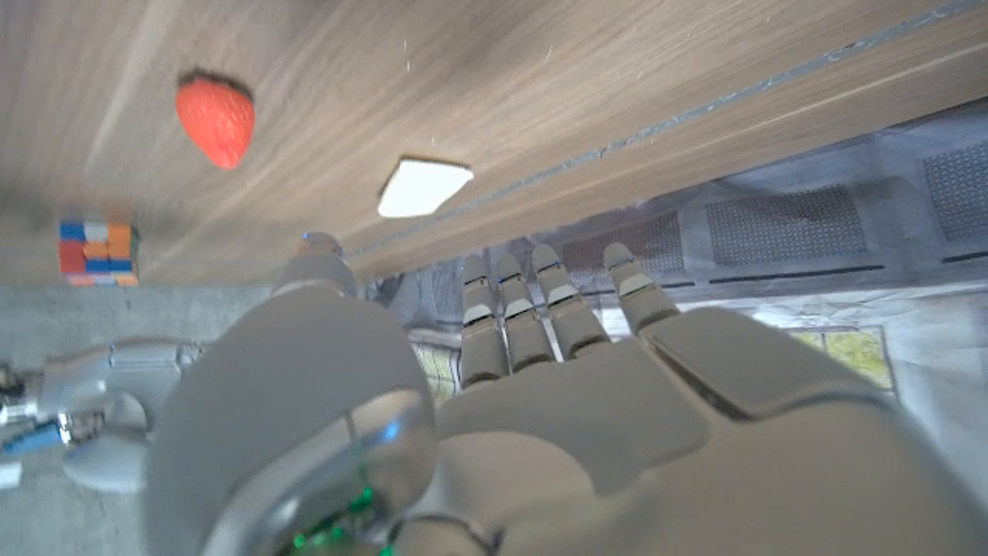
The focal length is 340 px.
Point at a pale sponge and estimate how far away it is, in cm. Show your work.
Position in the image: (425, 186)
Edges: (383, 186), (463, 186)
Apparent size = 463 - 383 = 80 px
Physical size ~ 9.1 cm
Depth = focal length * physical size / apparent size = 340 * 9.1 / 80 = 38.7 cm
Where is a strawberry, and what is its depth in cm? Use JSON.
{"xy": [216, 119], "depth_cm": 20.7}
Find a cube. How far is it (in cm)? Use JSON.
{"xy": [96, 250], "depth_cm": 38.5}
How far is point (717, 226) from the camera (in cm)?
52.7
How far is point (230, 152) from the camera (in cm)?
21.7
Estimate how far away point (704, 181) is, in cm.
55.7
